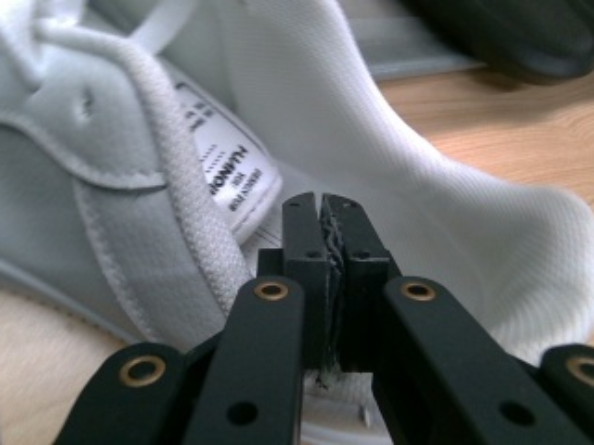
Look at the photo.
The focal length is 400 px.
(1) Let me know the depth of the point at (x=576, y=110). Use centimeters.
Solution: Somewhere near 28.2 centimetres.
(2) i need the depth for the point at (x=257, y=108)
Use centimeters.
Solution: Approximately 16.7 centimetres.
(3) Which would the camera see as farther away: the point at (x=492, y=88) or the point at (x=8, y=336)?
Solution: Looks like the point at (x=492, y=88).
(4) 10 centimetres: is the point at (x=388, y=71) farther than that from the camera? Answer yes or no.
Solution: yes
